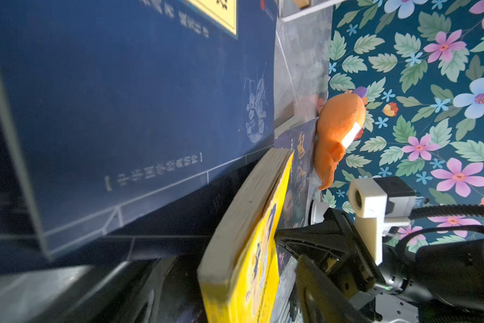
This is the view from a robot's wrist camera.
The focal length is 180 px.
If the orange plush toy seen at (x=341, y=120) is ranked as less distant from the camera than the navy book seen at (x=131, y=89), is that ranking correct or wrong?
Wrong.
If the navy book seen at (x=131, y=89) tows the orange plush toy seen at (x=341, y=120) behind it, which way is the pair heading in the image, right or left?
Left.
Cutting the photo along a vertical line between the orange plush toy seen at (x=341, y=120) and the navy book seen at (x=131, y=89), which half, left or right, would the orange plush toy seen at (x=341, y=120) end up in?
Right.
To touch the orange plush toy seen at (x=341, y=120), would the camera have to travel farther than the navy book seen at (x=131, y=89) is from it?
Yes.
